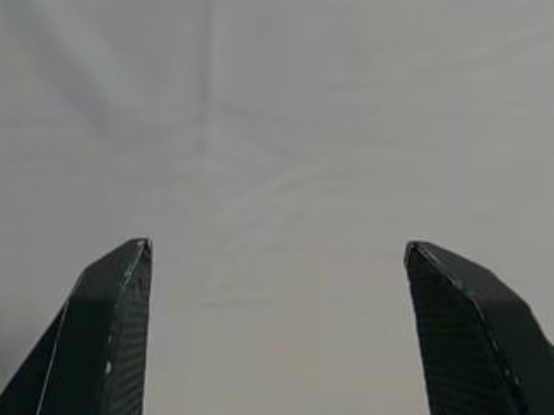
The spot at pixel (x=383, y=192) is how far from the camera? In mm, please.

411mm

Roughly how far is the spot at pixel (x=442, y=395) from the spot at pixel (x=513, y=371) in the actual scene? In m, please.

0.020m

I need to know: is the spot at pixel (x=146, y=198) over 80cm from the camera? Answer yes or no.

no

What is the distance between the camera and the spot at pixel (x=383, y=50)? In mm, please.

469mm

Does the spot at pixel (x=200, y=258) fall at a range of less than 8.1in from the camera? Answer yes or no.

no

